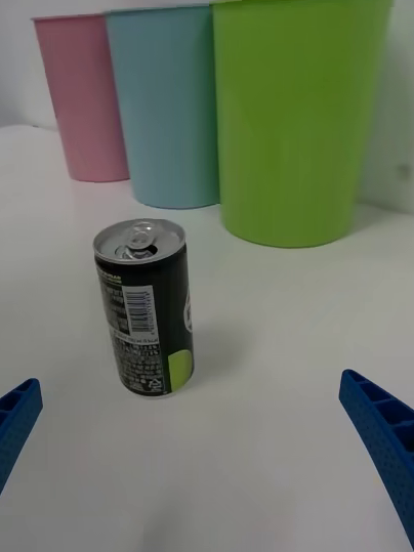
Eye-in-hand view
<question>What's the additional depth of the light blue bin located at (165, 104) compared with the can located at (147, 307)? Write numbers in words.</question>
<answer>twenty-two centimetres</answer>
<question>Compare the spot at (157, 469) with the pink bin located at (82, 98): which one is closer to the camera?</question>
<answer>the spot at (157, 469)</answer>
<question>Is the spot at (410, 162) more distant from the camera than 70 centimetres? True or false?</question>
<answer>false</answer>
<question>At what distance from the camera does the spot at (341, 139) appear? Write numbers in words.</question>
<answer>thirty-seven centimetres</answer>
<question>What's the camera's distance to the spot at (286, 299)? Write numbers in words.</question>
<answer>thirty-five centimetres</answer>
